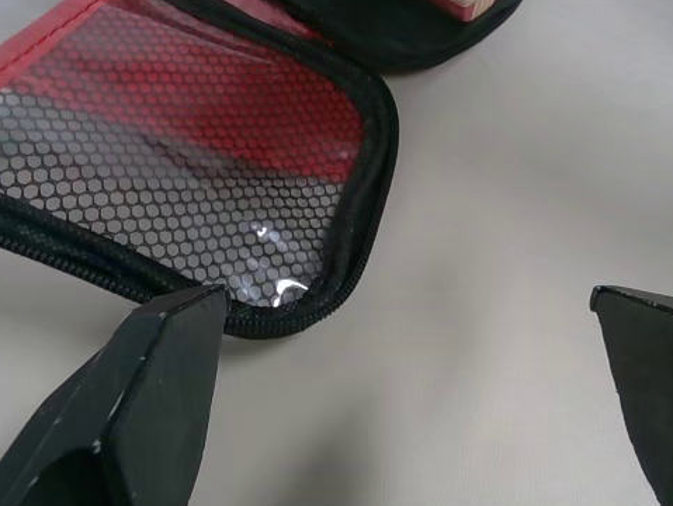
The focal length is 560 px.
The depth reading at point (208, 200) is 6 inches.
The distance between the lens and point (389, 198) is 7 inches.
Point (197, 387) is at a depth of 3 inches.
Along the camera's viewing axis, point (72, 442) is 2 inches out.
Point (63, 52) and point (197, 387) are 5 inches apart.
